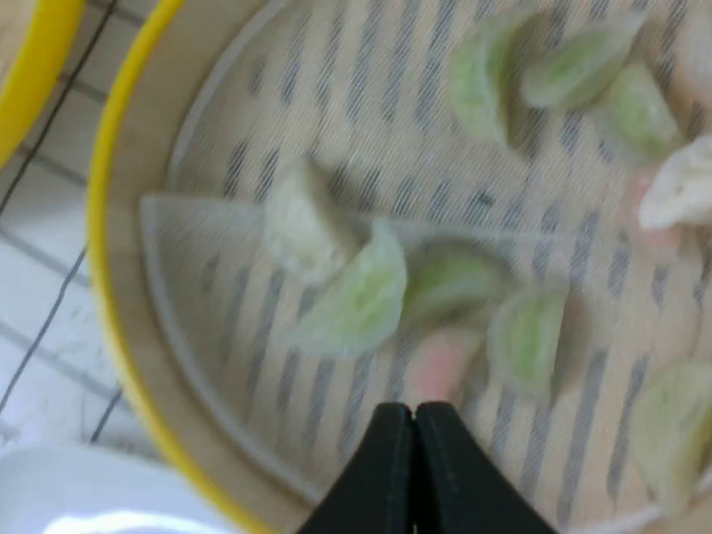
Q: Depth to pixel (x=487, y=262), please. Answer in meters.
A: Around 0.236 m
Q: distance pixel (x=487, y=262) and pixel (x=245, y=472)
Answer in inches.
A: Around 4.5 in
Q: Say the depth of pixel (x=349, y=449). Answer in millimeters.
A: Around 249 mm
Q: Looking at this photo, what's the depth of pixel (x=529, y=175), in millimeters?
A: Around 244 mm
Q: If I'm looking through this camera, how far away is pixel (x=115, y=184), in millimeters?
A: Around 238 mm
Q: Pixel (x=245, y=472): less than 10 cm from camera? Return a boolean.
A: False
